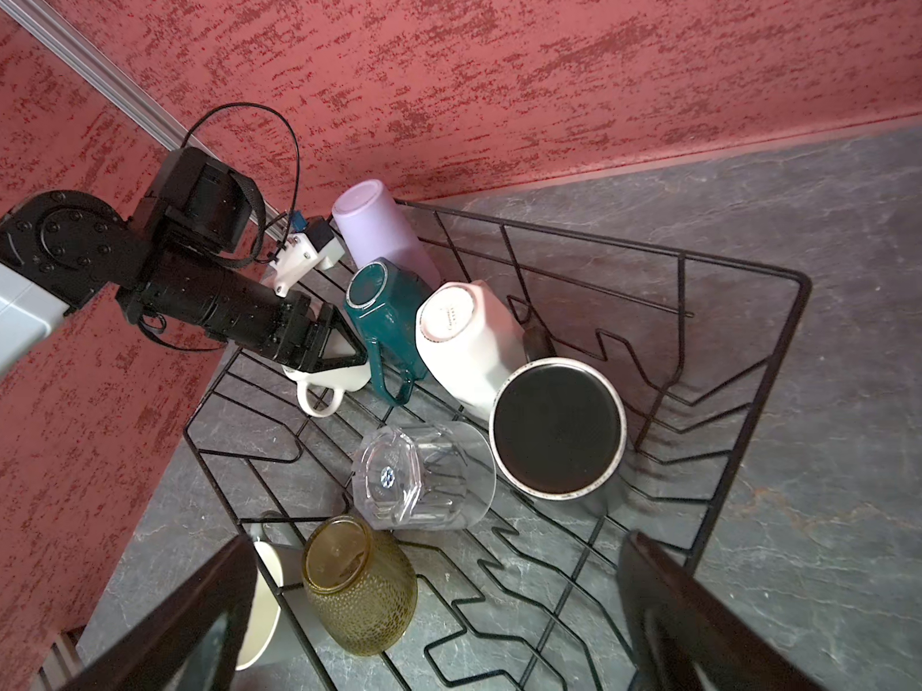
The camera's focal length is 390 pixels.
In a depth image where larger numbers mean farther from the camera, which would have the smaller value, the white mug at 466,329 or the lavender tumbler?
the white mug

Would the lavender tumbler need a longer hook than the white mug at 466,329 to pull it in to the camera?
yes

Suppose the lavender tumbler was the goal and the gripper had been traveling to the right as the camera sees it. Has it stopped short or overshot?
overshot

